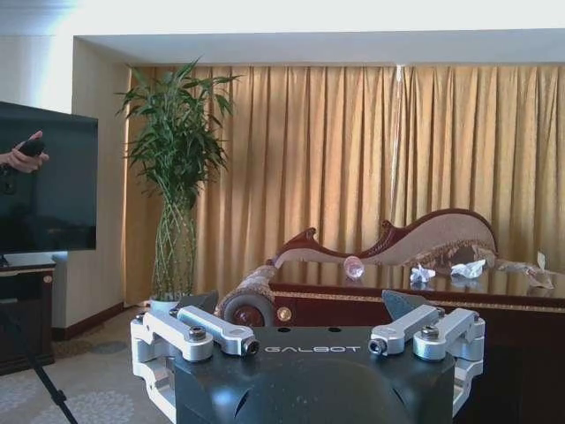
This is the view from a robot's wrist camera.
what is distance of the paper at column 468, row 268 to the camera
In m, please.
about 1.28 m

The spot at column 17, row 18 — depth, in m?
about 2.55 m

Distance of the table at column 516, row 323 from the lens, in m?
about 1.01 m

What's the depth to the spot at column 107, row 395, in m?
about 1.90 m

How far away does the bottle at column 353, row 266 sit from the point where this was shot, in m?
about 1.16 m

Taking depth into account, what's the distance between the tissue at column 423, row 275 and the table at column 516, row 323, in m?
about 0.28 m

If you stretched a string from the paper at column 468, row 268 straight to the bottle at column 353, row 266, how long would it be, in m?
about 0.46 m

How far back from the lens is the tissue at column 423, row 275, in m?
about 1.13 m

